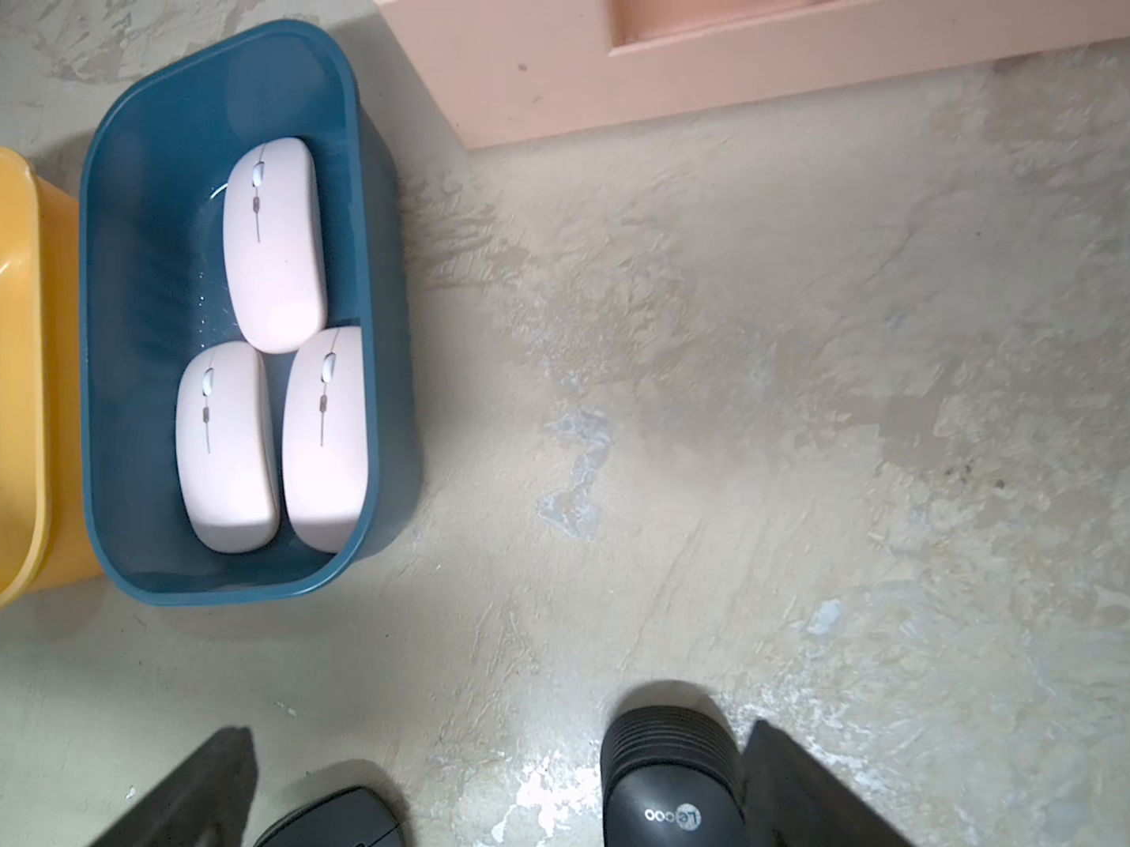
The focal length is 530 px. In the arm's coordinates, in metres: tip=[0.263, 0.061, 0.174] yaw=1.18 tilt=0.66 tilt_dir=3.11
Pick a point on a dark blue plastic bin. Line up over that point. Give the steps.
Dark blue plastic bin: at (271, 84)
Where the gripper would land: (591, 639)
Gap right in the picture: about -0.151 m
Gap up in the picture: about 0.257 m
Picture right, in the arm's axes = (cos(yaw), sin(yaw)) = (cos(1.18), sin(1.18)) = (0.381, 0.925)
Picture up, in the arm's axes = (-sin(yaw), cos(yaw)) = (-0.925, 0.381)
Move = gap right * picture right + gap up * picture up = -0.151 * (0.381, 0.925) + 0.257 * (-0.925, 0.381) = (-0.295, -0.042) m
New position = tip + move = (0.263, 0.061) + (-0.295, -0.042) = (-0.032, 0.019) m
Distance to move = sqrt((-0.295)^2 + (-0.042)^2) = 0.298 m
Lined up before moving (within 0.02 m)? 0.298 >= 0.02, so no
